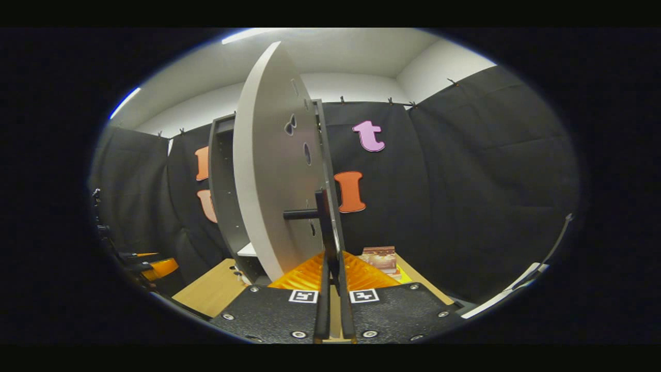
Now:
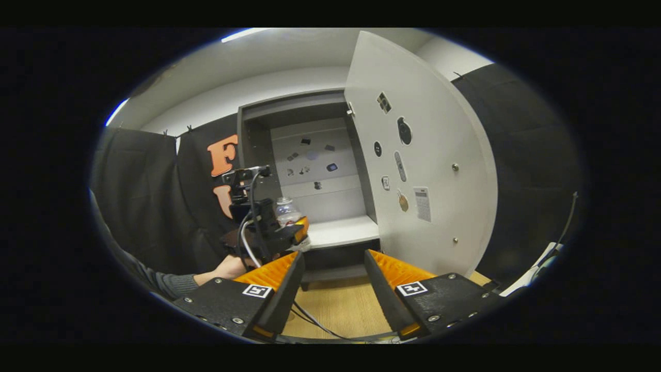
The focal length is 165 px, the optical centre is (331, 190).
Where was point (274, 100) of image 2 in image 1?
hidden
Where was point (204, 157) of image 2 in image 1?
[191, 161]
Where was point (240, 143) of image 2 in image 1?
[210, 155]
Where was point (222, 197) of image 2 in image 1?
[204, 200]
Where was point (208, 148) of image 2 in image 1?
[196, 152]
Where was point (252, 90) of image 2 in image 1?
hidden
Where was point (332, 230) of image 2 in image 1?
hidden
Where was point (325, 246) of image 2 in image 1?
hidden
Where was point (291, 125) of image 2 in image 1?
hidden
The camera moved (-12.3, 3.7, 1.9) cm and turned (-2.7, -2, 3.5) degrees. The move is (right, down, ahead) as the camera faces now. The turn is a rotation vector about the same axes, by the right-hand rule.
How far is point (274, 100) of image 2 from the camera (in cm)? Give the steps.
Same point in image 1: hidden, so can't triangulate
Depth by eye ≈ 47.7 cm
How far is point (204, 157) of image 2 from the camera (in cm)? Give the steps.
Same point in image 1: (191, 161)
Lens distortion: too large to triangulate
Depth by eye ≈ 87.3 cm
